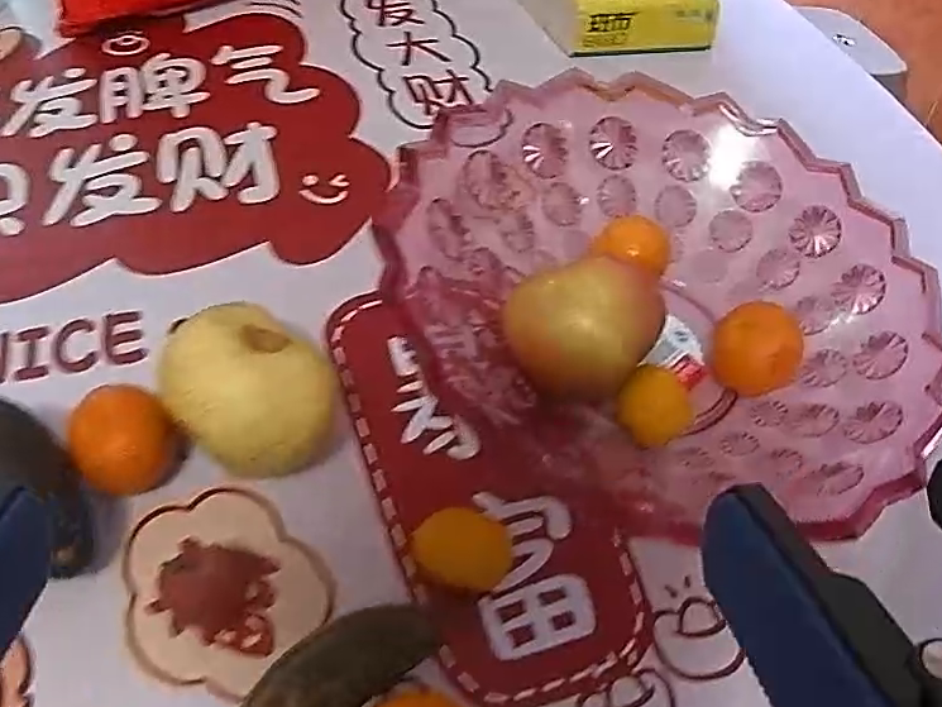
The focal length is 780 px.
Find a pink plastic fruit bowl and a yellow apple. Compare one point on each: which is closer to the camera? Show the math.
Pink plastic fruit bowl: at (866, 224), depth ≈ 34.8 cm
Yellow apple: at (253, 388), depth ≈ 27.6 cm
Compare the depths: 27.6 < 34.8
Closer to the camera: yellow apple
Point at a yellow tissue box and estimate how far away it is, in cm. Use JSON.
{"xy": [626, 3], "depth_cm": 52.2}
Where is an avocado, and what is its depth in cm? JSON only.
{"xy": [0, 464], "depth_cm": 25.5}
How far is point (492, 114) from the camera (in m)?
0.386
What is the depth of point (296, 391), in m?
0.280
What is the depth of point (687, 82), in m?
0.536
